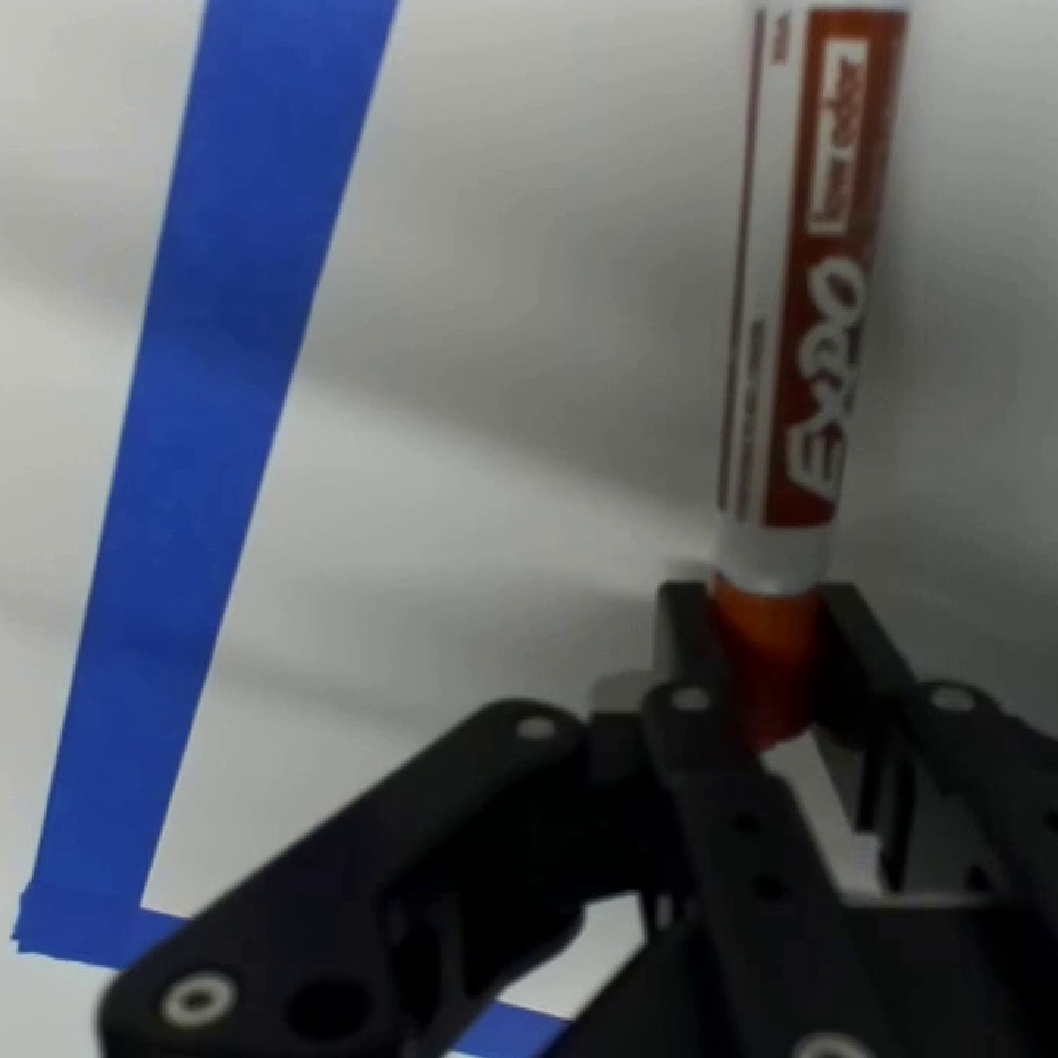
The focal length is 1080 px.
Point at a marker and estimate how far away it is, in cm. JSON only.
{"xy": [825, 49], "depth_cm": 12.6}
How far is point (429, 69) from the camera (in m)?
0.145
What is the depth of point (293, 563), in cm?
18.9
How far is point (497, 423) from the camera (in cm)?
17.3
